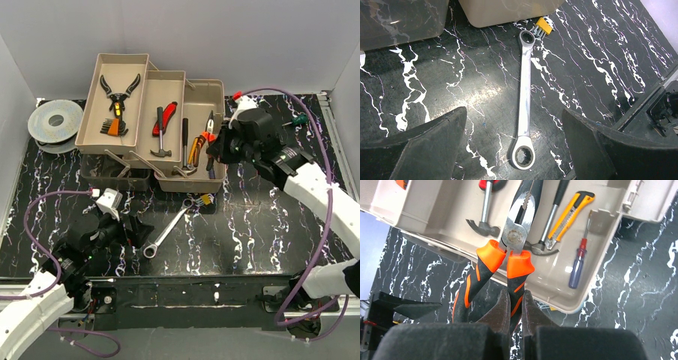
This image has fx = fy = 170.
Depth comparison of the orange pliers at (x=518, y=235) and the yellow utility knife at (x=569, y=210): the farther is the yellow utility knife.
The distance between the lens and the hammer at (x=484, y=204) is 28.1 cm.
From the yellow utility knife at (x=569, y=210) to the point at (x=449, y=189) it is 24.6 cm.
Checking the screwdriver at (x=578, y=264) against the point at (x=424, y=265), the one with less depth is the screwdriver at (x=578, y=264).
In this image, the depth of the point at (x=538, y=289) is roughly 32.9 cm.
